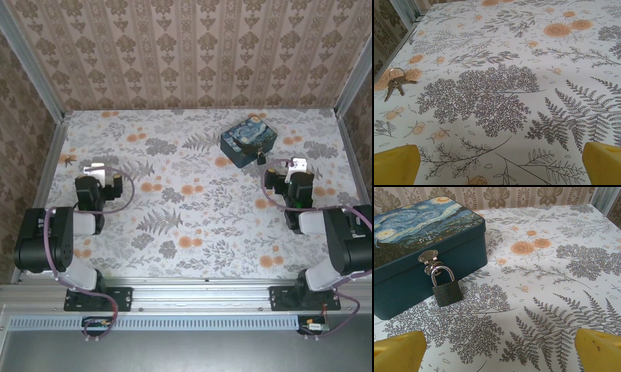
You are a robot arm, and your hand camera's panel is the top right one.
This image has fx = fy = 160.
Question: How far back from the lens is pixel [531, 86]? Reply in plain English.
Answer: 20.1cm or so.

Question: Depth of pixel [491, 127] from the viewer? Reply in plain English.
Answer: Looks like 17.5cm.

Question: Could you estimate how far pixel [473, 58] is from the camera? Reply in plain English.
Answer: It's 25.1cm away.

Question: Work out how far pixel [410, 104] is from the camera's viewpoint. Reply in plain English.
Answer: Somewhere near 21.1cm.

